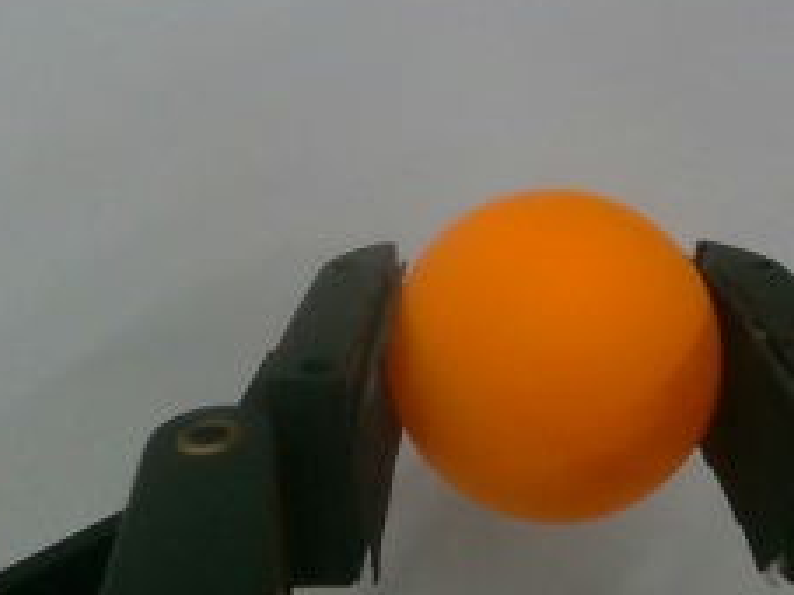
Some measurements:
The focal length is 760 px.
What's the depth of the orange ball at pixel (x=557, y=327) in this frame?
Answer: 6.8 cm
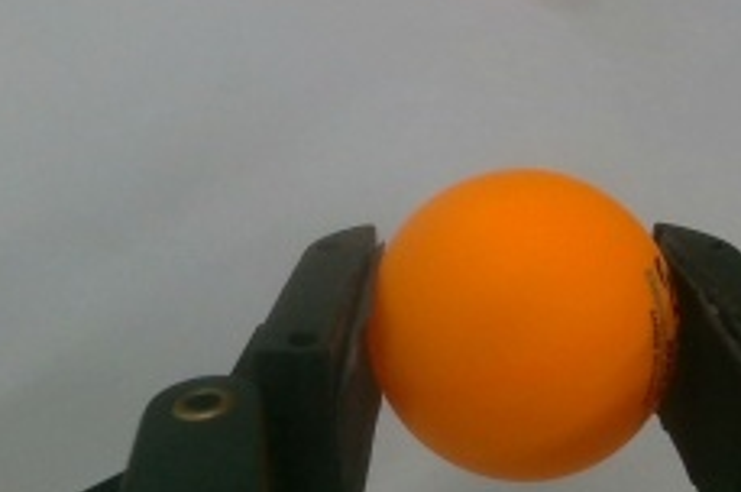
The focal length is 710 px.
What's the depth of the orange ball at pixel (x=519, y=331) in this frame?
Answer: 6.9 cm
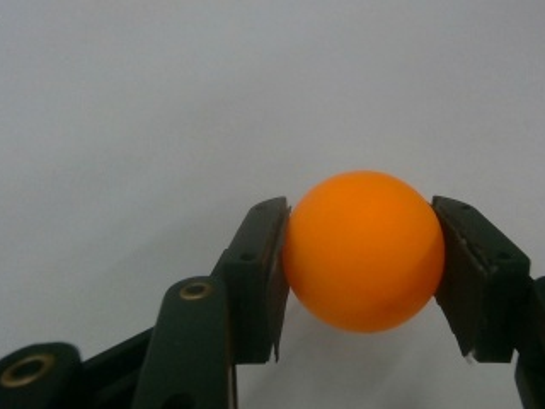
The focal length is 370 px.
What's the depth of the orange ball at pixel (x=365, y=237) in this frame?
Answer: 6.7 cm
